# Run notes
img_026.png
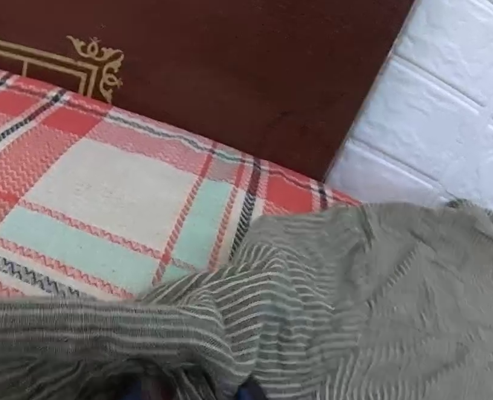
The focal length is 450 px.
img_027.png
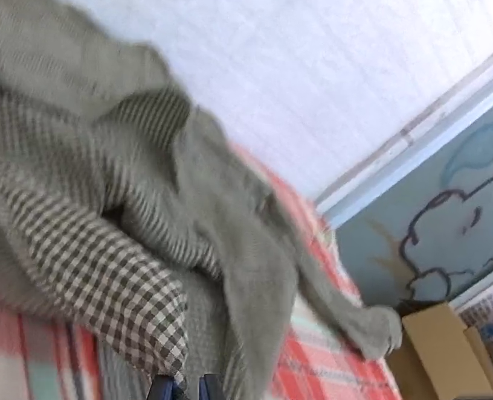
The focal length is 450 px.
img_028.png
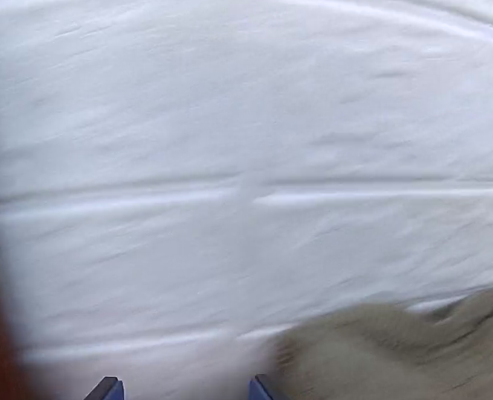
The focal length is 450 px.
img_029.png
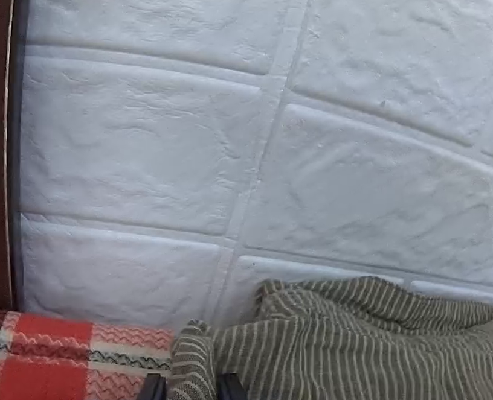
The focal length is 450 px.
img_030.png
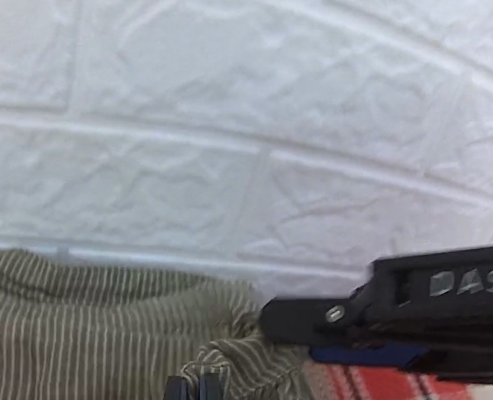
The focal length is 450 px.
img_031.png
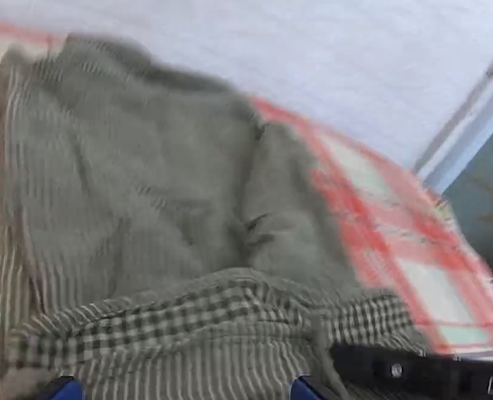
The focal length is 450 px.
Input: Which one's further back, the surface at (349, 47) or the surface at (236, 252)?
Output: the surface at (349, 47)
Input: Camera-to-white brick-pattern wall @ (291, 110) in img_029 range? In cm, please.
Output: 16.6 cm
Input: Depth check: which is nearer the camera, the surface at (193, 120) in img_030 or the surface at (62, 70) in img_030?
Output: the surface at (62, 70) in img_030
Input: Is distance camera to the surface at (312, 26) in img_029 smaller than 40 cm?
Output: yes
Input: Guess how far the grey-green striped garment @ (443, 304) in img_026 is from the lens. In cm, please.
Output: 23.6 cm
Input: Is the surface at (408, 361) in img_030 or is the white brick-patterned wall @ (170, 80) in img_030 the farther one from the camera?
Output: the white brick-patterned wall @ (170, 80) in img_030
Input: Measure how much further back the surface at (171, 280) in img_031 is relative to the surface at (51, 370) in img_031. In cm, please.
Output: 6.4 cm
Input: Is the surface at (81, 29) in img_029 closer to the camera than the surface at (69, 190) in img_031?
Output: yes
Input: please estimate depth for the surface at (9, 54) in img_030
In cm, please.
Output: 17.0 cm
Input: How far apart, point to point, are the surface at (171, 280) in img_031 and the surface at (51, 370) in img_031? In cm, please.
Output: 7.5 cm
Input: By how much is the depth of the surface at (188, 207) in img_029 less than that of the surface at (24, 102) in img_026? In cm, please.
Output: 9.8 cm
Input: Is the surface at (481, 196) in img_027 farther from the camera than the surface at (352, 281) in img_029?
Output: yes
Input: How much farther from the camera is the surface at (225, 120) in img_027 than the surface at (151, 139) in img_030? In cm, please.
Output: 55.2 cm
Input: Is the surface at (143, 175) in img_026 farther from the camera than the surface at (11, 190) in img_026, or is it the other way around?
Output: the surface at (143, 175) in img_026
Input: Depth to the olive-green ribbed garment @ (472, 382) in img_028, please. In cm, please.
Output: 18.9 cm
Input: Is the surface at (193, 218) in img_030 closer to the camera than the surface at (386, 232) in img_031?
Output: yes
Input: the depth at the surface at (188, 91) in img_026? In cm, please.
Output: 31.7 cm
